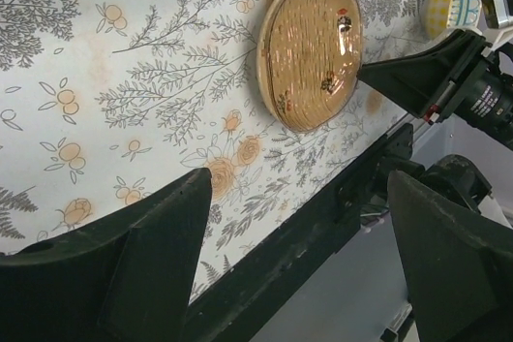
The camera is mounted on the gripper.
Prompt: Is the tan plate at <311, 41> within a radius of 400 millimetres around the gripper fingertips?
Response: Yes

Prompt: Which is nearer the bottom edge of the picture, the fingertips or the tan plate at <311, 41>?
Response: The fingertips

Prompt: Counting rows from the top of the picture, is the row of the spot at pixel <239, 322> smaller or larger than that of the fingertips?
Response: Larger

